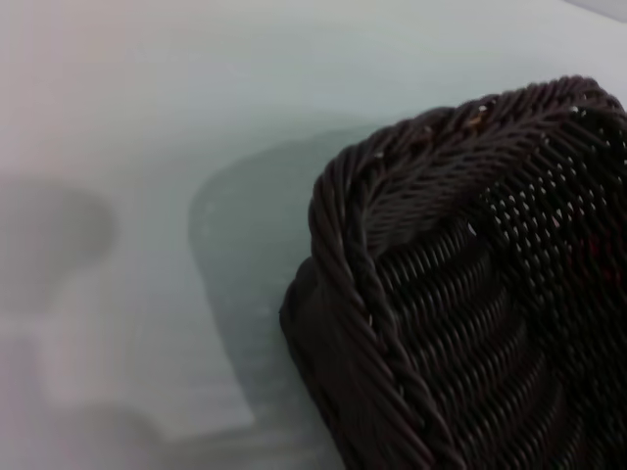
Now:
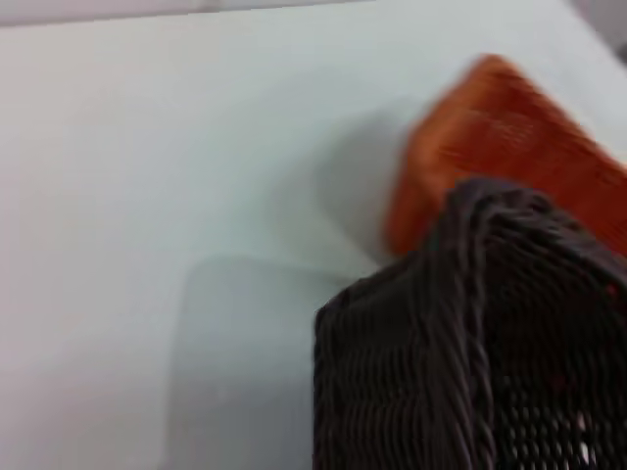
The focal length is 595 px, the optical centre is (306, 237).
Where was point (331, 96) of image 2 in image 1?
[461, 72]
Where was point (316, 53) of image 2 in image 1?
[457, 21]
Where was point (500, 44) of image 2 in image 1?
out of view
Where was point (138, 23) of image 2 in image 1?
out of view
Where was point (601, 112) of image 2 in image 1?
out of view
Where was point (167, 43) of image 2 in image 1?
out of view
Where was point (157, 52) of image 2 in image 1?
out of view
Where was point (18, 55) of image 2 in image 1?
out of view
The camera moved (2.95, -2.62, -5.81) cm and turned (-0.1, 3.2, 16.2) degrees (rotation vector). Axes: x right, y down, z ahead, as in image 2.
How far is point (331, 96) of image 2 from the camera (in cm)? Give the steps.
Same point in image 1: (461, 72)
Lens distortion: small
Corrected for the turn = (461, 72) rotated by (0.1, -3.2, -16.2) degrees = (375, 41)
Disparity in y = 41 - 96 = -55 px
Pixels from centre = 41 - 237 = -196 px
Depth = (focal length * move down - pixels from centre * move ahead) / disparity = (595 * (-2.62) - (-196) * (-5.81)) / (-55) = (-1558.9 - 1138.76) / (-55) = -2697.66 / (-55) = 49.0 cm
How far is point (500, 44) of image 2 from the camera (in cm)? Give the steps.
Same point in image 1: out of view, so can't triangulate
Depth by eye ≈ 64.0 cm
